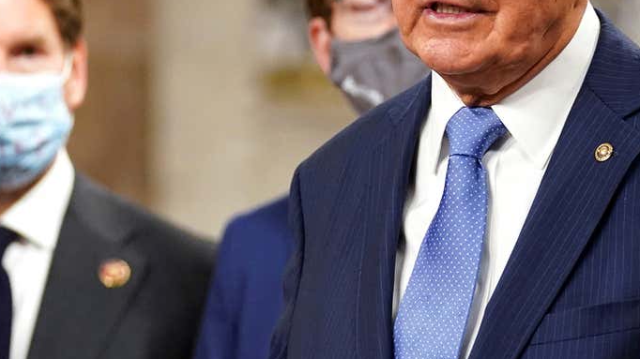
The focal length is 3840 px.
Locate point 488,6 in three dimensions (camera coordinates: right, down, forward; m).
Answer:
(0.22, -0.22, 4.91)

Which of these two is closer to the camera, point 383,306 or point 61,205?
point 383,306

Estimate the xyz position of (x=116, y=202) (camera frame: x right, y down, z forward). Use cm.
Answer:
(-41, 5, 770)

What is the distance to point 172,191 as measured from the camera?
43.4ft

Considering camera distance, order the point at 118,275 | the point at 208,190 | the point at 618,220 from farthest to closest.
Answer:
the point at 208,190
the point at 118,275
the point at 618,220

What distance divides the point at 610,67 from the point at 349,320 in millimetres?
488

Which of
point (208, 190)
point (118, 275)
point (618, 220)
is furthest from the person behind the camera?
point (208, 190)

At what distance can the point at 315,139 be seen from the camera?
13513 mm

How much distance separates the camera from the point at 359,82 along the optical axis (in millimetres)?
7505

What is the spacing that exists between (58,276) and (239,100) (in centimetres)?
608

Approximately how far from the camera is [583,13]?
5216 mm

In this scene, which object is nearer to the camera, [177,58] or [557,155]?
[557,155]

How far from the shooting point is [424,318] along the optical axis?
16.3 feet

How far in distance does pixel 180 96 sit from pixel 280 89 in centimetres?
69

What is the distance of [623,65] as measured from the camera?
513 cm

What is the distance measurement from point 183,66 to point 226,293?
242 inches

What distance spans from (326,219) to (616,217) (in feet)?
2.21

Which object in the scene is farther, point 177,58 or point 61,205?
point 177,58

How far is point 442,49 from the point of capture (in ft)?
16.2

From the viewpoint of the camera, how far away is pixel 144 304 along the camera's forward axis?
24.4 feet

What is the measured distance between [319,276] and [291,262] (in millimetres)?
217

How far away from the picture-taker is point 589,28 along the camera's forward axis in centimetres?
522

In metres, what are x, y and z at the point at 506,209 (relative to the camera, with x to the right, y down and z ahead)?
(0.25, 0.04, 5.06)
